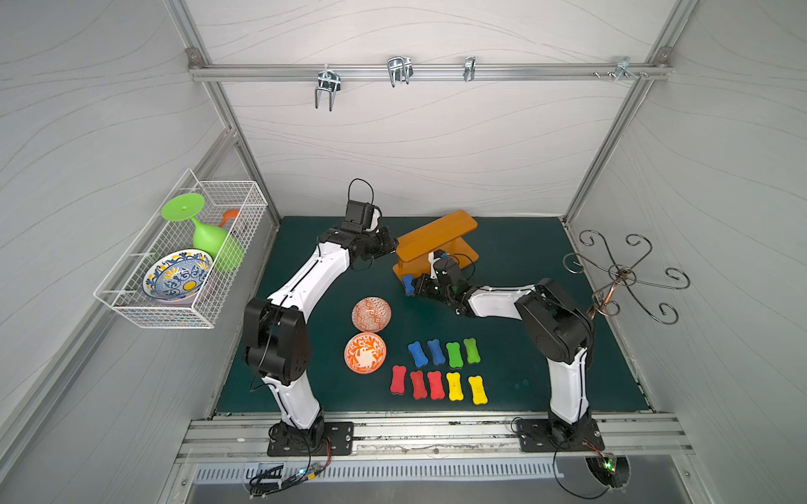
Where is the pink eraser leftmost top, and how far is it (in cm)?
(398, 385), 82.2 cm
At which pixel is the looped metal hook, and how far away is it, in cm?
(400, 68), 78.2 cm
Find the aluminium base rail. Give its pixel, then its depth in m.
(230, 439), 0.770 m
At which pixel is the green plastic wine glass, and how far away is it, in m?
(215, 244), 0.642 m
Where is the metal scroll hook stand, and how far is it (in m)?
(605, 301), 0.723 m
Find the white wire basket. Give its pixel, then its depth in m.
(180, 273), 0.640 m
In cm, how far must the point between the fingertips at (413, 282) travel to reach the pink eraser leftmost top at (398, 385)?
30.8
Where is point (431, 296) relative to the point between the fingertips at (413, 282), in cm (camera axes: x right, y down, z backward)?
5.2, 2.7, 10.7
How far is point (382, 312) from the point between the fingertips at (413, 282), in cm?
13.5
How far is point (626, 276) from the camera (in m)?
0.681
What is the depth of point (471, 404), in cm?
79.9
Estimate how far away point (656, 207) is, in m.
0.830
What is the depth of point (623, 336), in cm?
97.3
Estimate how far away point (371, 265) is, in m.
0.778
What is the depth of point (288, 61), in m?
0.821
